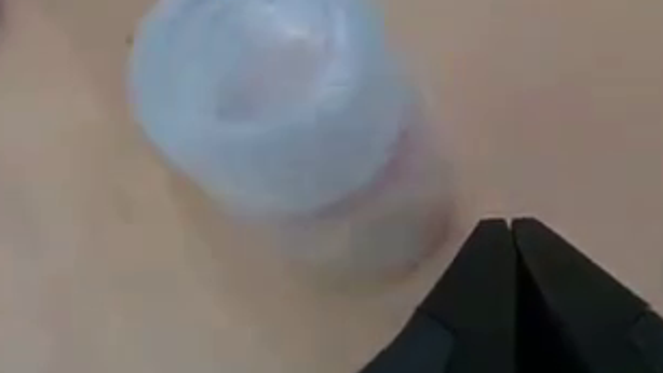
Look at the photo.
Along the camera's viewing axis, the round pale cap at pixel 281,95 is 10.2cm out.
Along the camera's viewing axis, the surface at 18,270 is 15.8cm out.
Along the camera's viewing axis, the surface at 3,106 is 17.5cm out.
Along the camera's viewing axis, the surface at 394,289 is 13.4cm out.
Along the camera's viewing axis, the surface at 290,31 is 10.3cm out.
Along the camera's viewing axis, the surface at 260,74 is 10.3cm out.
